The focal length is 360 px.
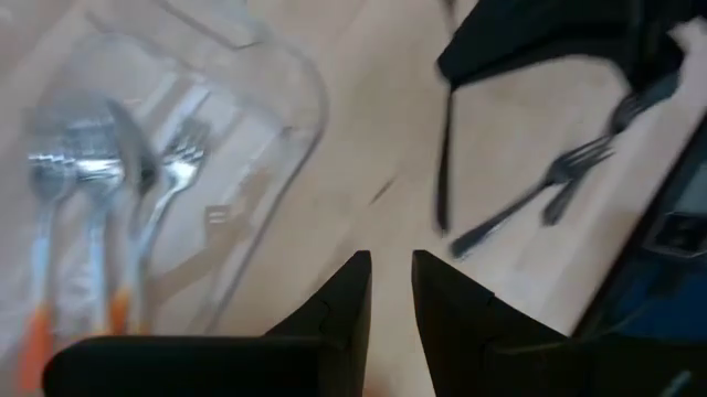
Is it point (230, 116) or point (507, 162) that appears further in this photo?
point (507, 162)

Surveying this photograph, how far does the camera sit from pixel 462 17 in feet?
0.961

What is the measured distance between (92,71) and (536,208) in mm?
356

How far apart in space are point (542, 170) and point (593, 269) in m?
0.113

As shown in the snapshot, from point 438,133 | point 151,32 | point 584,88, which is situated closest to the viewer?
point 151,32

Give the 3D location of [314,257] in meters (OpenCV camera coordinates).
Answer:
(-0.032, 0.042, 0.270)

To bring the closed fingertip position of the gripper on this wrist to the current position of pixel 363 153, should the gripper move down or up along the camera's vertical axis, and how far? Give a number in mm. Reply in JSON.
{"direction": "up", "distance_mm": 57}

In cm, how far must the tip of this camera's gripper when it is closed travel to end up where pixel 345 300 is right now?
4.0

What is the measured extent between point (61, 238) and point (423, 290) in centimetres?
24.8

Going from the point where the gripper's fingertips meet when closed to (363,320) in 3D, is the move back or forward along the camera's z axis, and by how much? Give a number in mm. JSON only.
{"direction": "back", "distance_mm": 37}

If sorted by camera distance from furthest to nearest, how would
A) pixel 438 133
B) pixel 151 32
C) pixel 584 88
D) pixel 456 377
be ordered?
1. pixel 584 88
2. pixel 438 133
3. pixel 151 32
4. pixel 456 377

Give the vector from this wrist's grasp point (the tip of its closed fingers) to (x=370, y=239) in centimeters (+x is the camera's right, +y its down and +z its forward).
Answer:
(0.1, 1.0, 17.1)

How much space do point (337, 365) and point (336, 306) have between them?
26mm

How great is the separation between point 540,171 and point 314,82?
0.213 metres

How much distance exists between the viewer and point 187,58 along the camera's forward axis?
0.796ft

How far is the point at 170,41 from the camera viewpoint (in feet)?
0.786

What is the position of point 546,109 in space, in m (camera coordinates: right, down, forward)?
(0.169, -0.083, 0.318)

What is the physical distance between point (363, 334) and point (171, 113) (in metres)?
0.228

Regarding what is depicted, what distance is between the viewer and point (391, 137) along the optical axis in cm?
28.2

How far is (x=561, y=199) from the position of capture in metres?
0.326

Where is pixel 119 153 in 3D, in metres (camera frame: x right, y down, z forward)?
(-0.156, -0.032, 0.234)

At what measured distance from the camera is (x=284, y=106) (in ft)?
0.854

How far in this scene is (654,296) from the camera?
32.3 centimetres

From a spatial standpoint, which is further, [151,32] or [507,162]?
[507,162]

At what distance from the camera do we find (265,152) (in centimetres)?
25.8

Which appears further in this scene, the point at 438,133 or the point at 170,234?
the point at 438,133

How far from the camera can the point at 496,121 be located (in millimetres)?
305
